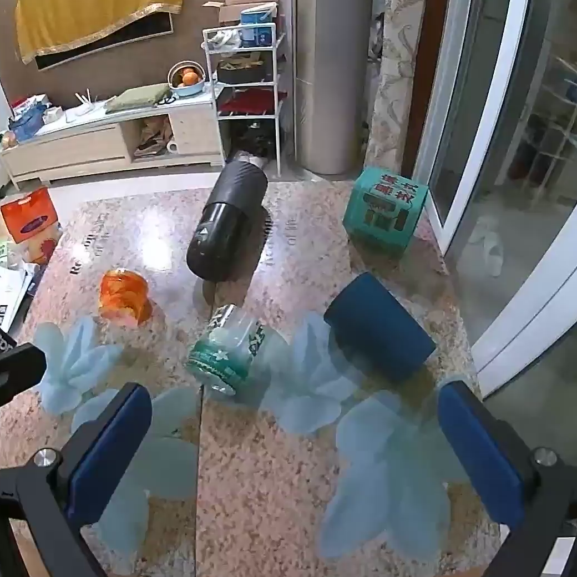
What width must the gripper clear to close on the black tumbler at pixel (239, 188)? Round it.
=> 0.07 metres
Depth to the teal box at pixel (384, 208), please. Round it.
=> 0.41 metres
Can you tell how far the black tumbler at pixel (239, 188) is from the camera? Round it.
=> 0.45 metres
